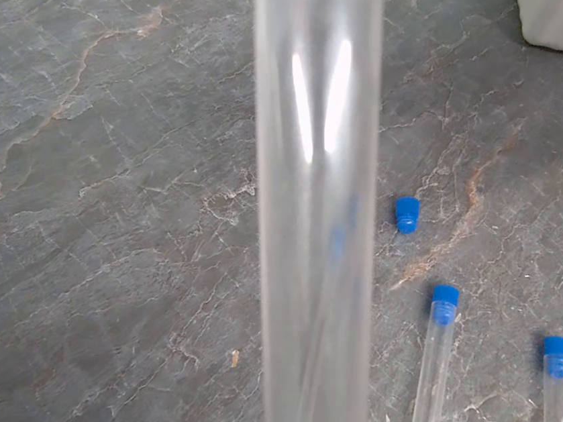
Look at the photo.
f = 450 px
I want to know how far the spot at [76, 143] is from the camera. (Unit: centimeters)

The spot at [76, 143] sits about 32.5 centimeters away.

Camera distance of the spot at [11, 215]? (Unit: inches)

The depth is 11.6 inches.

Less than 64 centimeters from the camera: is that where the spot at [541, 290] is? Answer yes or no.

yes

